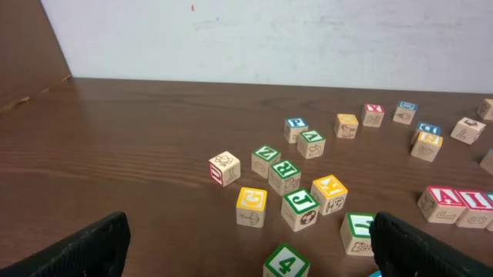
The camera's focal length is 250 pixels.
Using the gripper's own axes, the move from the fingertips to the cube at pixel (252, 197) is 0.5 cm to the right, 10.7 cm down and 14.9 cm forward.
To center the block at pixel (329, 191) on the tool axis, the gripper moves 9.2 cm to the right and 10.6 cm down.
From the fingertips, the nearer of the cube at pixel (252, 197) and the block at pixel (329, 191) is the cube.
